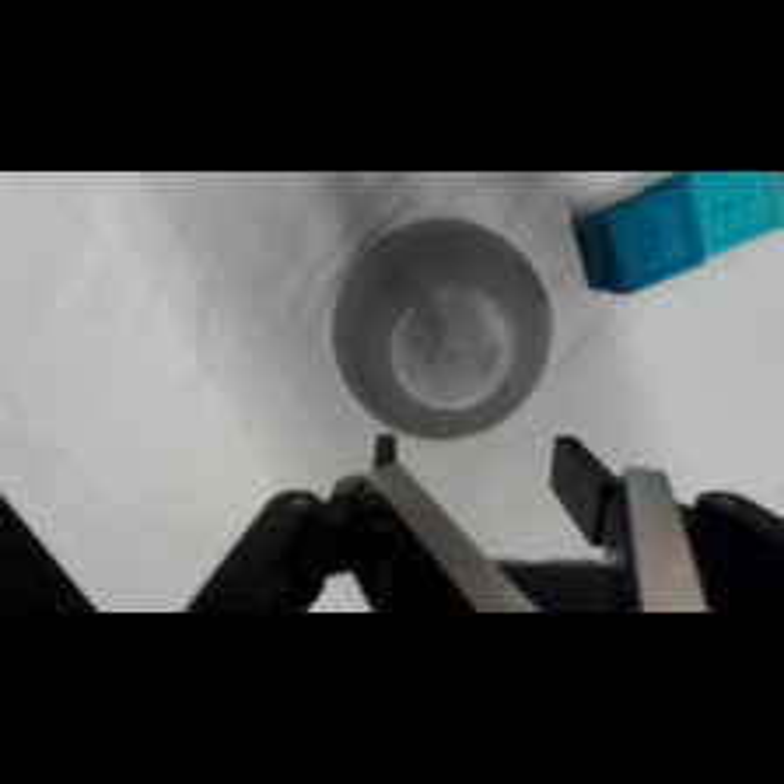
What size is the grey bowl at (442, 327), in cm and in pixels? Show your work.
Actual span ≈ 15.3 cm
Edges: (349, 377), (537, 283)
Apparent span = √((537 - 349)² + (377 - 283)²) = 210 px
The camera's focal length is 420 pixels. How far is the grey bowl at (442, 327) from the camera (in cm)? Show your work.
Distance = focal length × actual span / apparent span = 420 × 15.3 / 210 = 30.6 cm
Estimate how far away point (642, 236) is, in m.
0.285
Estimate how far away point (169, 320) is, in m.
0.341
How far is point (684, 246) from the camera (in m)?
0.287
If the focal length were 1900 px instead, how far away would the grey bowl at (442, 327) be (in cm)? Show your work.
Distance = focal length × actual span / apparent span = 1900 × 15.3 / 210 = 138.4 cm
